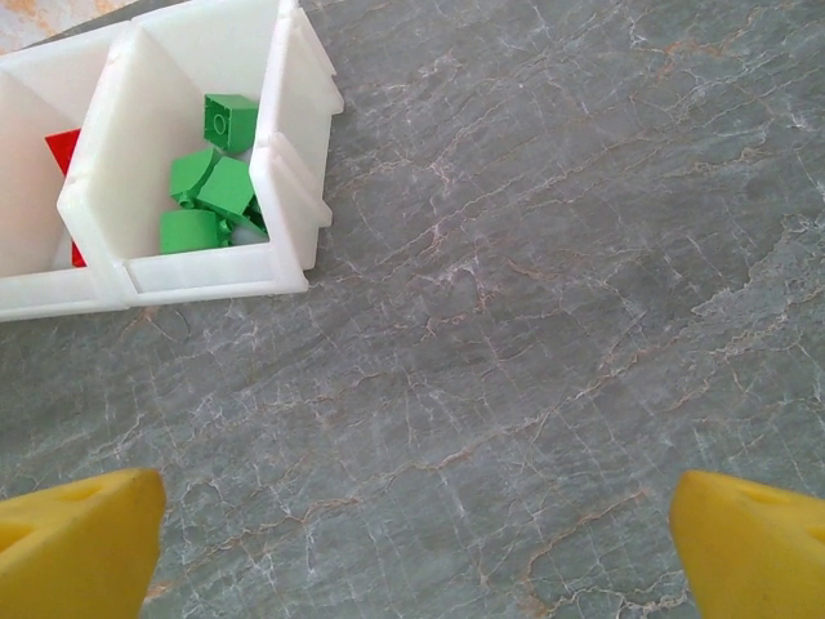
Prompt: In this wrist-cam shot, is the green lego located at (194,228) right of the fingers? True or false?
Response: False

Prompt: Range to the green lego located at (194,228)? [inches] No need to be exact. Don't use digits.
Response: Twelve inches

